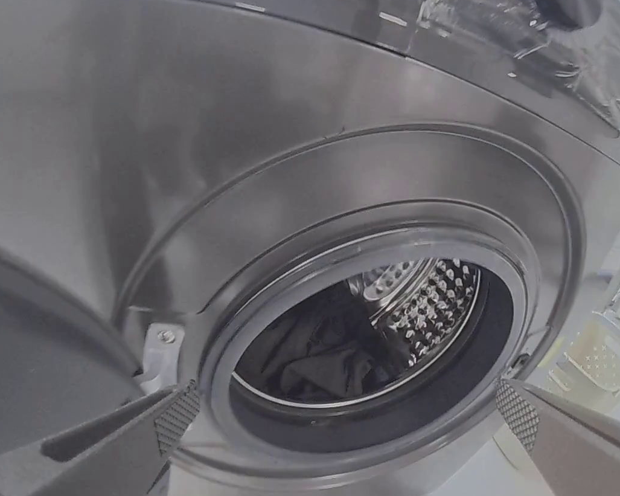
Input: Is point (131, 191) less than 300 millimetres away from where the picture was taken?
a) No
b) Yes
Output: b)
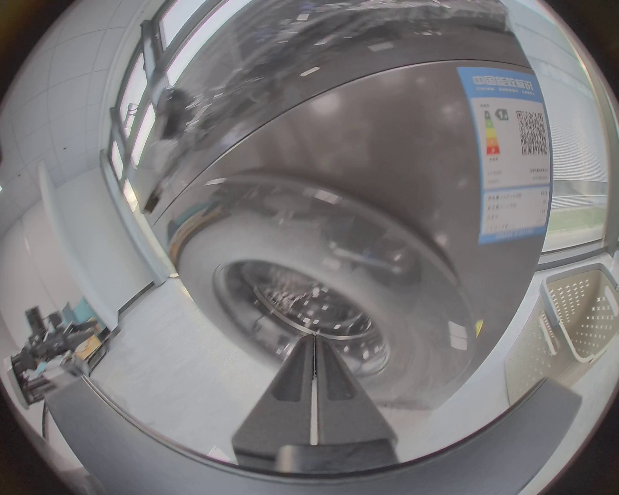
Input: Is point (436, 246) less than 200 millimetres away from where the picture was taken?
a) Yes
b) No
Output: a)
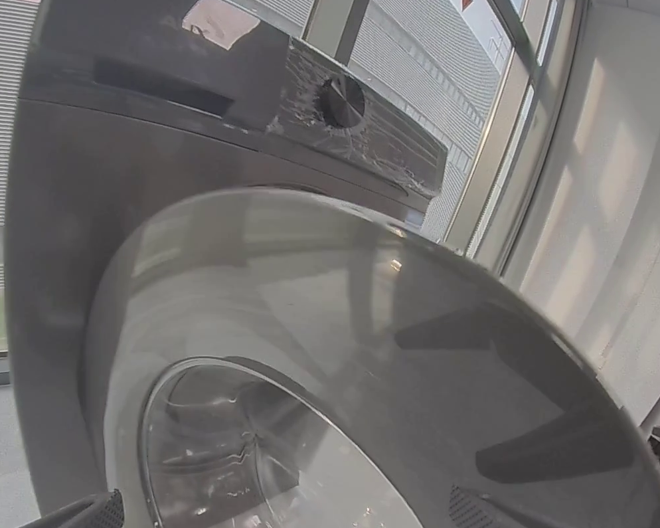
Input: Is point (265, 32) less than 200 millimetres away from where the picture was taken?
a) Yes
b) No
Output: b)
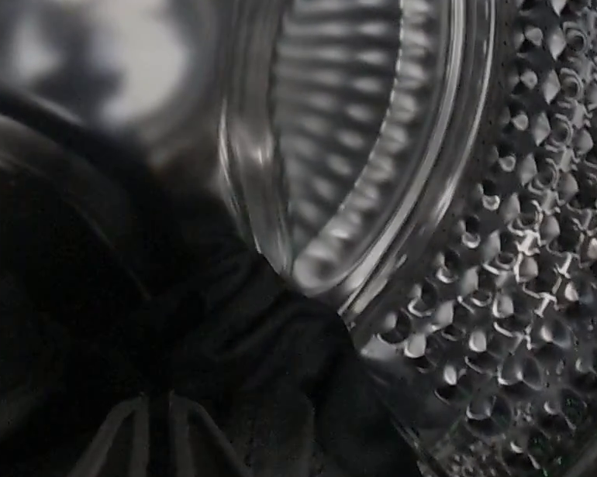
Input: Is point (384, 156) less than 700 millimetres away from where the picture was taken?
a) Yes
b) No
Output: a)
